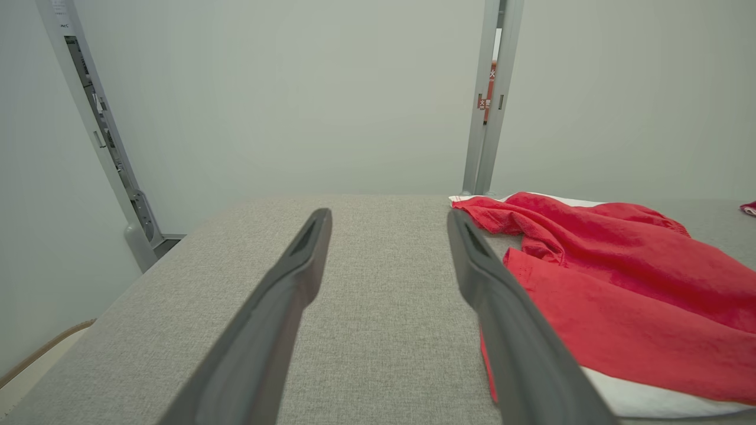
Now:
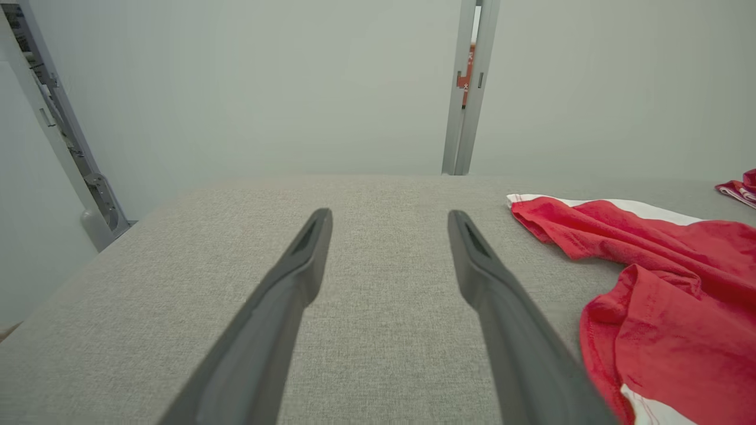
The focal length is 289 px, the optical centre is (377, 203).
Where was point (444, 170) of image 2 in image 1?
[465, 187]
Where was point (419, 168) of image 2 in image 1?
[441, 186]
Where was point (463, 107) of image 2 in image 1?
[484, 123]
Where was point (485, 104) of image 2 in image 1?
[506, 125]
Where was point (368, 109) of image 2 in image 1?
[392, 130]
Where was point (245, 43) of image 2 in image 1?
[279, 71]
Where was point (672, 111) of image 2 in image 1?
[695, 129]
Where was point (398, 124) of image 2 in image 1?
[420, 144]
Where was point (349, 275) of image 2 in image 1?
[386, 291]
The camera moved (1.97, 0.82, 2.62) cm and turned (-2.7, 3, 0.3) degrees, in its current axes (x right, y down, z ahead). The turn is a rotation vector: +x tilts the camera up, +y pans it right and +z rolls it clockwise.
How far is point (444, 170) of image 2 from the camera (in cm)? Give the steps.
Same point in image 1: (465, 187)
Lens distortion: small
With the camera's turn undone = (465, 187) rotated by (2.7, -3, -0.3) degrees = (449, 173)
Parallax in x = 449 − 444 = 5 px, too small to triangulate
Depth by eye ≈ 80.1 cm
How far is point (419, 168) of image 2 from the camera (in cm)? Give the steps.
Same point in image 1: (441, 186)
Lens distortion: small
With the camera's turn undone = (441, 186) rotated by (2.7, -3, -0.3) degrees = (425, 172)
Parallax in x = 425 − 419 = 6 px, too small to triangulate
Depth by eye ≈ 79.5 cm
